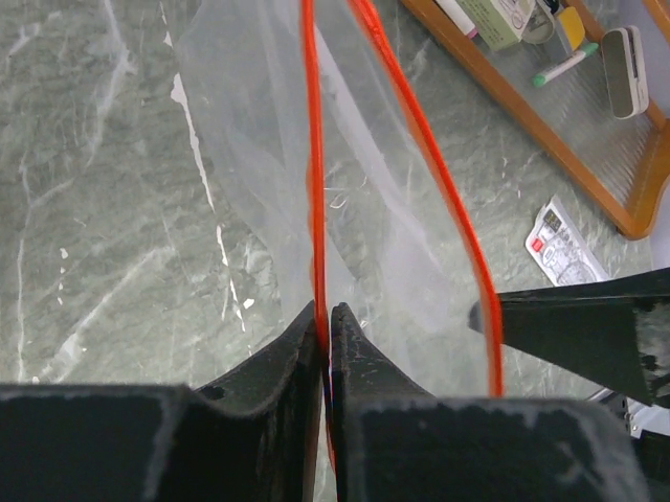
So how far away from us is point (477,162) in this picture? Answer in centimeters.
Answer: 47.0 centimeters
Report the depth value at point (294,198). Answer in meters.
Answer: 0.371 meters
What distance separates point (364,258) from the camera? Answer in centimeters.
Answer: 40.2 centimeters
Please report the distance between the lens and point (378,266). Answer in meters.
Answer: 0.408 meters
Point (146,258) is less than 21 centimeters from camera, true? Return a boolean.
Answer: false
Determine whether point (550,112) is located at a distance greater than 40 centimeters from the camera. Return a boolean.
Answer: true
